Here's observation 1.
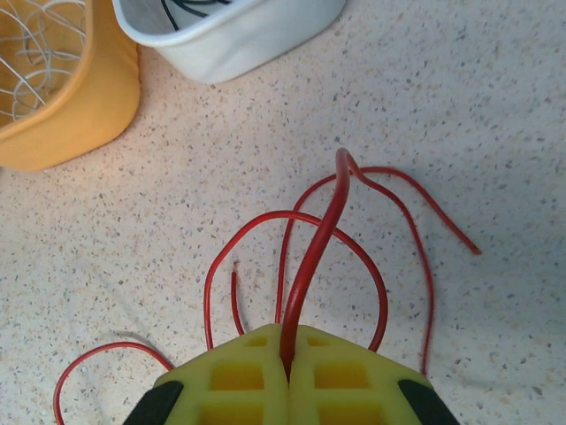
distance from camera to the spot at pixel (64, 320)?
9.9 in
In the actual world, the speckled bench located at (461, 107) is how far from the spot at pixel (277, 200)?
5.0 in
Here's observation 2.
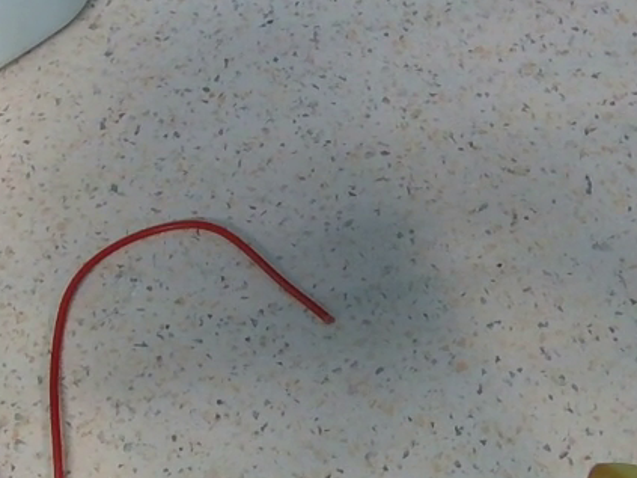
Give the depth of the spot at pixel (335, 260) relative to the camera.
9.1 in
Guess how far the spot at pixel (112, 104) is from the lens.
10.2 in
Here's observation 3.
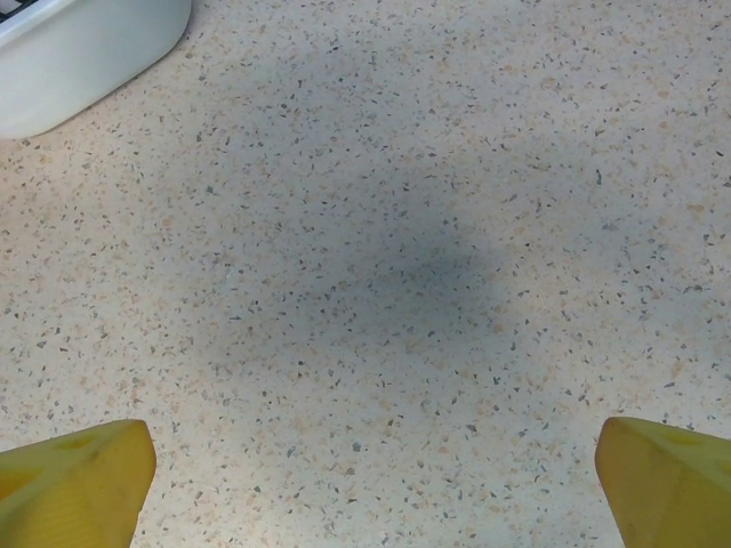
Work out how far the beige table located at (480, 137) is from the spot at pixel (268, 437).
6.8 in
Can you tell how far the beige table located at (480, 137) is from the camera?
8.7 in
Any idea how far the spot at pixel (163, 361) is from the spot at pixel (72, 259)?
2.9 in
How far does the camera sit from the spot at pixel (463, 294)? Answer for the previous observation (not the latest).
8.9 in
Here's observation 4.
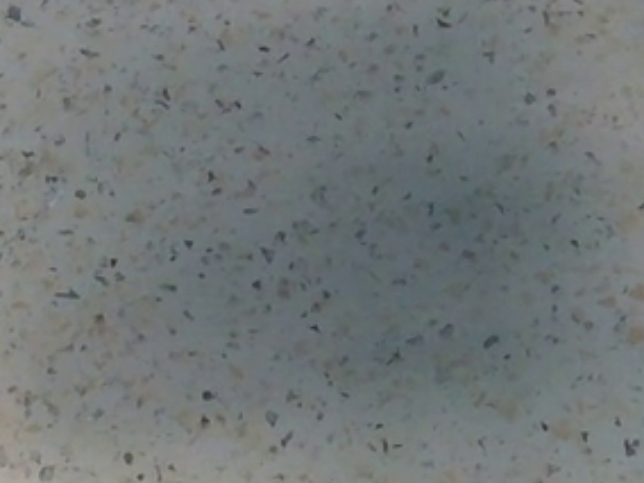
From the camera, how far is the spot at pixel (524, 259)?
7.4 in
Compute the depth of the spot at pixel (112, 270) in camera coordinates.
7.6 in
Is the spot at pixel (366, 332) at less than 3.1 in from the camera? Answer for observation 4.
nope
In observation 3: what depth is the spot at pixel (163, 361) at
8.2 in
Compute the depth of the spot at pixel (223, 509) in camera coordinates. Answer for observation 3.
7.5 in
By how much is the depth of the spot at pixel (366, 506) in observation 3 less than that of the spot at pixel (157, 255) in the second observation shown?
1.9 in
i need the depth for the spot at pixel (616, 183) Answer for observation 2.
9.4 in
